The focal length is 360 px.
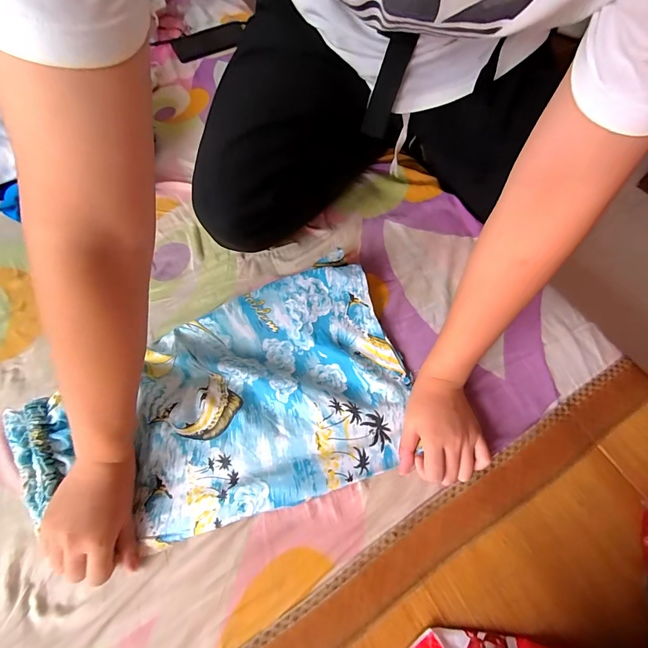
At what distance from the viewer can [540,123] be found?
1.004 ft

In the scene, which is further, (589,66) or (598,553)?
(598,553)

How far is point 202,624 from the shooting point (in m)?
0.359

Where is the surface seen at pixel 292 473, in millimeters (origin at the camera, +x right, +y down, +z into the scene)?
(-37, 173, 411)

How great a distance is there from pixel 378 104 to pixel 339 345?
0.330 metres

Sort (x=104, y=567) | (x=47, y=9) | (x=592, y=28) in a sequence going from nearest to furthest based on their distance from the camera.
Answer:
(x=47, y=9), (x=592, y=28), (x=104, y=567)

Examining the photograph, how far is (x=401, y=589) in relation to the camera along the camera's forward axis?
373 mm

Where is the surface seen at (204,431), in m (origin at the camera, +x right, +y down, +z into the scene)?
(-0.147, 0.131, 0.434)

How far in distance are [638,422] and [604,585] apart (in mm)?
199

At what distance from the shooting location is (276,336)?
1.585 feet

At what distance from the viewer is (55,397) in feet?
1.377

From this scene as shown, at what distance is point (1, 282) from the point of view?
1.762ft

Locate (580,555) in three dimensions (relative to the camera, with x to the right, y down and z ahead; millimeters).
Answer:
(275, 249, 382)

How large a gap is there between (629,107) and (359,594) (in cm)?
47.8

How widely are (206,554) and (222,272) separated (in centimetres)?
37.3

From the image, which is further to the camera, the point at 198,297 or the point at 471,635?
the point at 198,297

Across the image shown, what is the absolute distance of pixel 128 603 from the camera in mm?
368

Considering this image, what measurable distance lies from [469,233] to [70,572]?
0.659m

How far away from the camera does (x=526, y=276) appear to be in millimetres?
346

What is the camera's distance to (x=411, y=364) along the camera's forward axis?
0.480 m

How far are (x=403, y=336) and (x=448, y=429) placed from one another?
143 mm

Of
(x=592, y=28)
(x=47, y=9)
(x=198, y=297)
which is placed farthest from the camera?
(x=198, y=297)

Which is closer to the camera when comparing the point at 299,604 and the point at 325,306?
the point at 299,604
